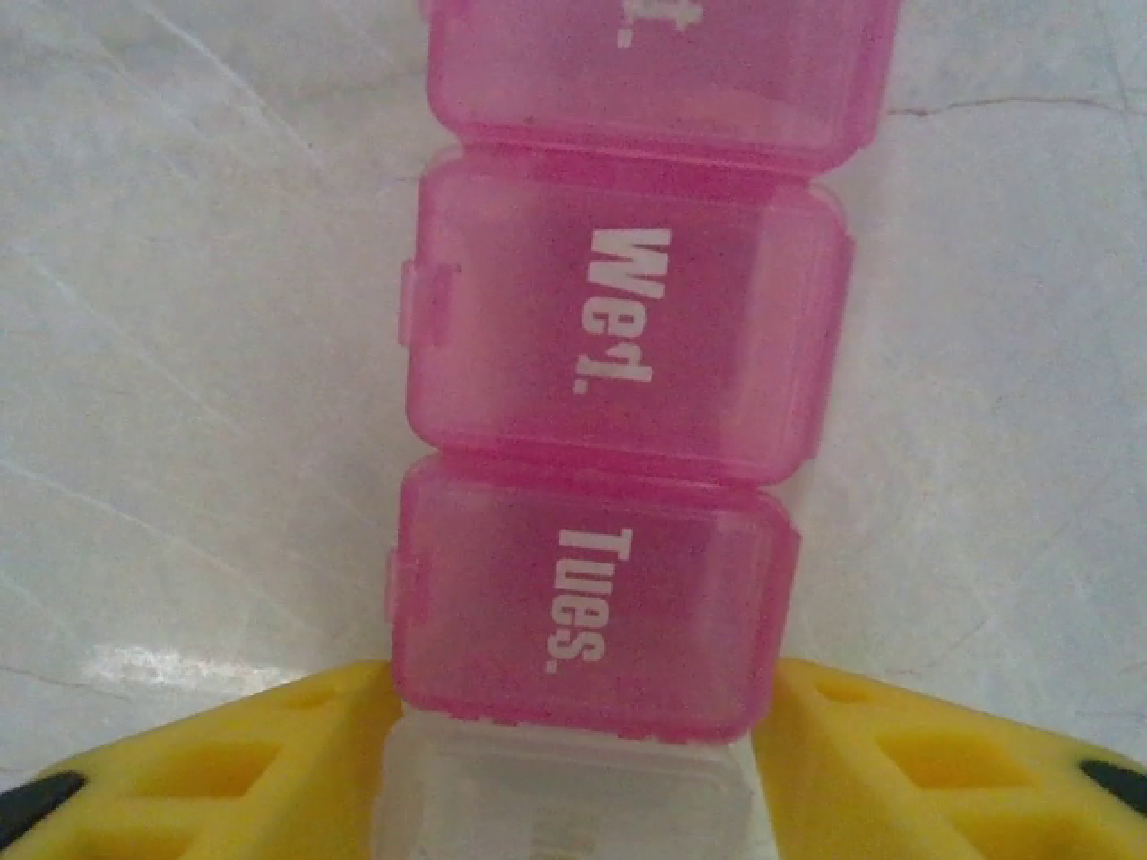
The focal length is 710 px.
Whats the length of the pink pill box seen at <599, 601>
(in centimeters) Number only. 4.1
